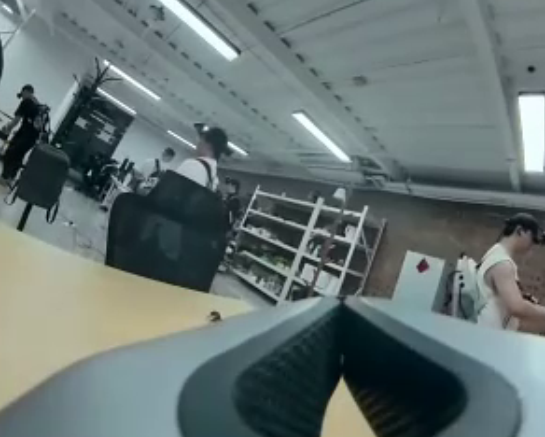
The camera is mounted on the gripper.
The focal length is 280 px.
Taking depth into account, the point at (x=540, y=202) and the point at (x=381, y=112) are 1.90 m apart.
The estimated depth of the point at (x=404, y=71) from the camera is 1.79 m.
The point at (x=534, y=144) appears at a camera distance of 1.38 m.
Between the point at (x=202, y=70) and the point at (x=534, y=144), the distance is 3.63 m.
The direct distance between the point at (x=433, y=137) and the point at (x=417, y=118) works out to 0.34 m.
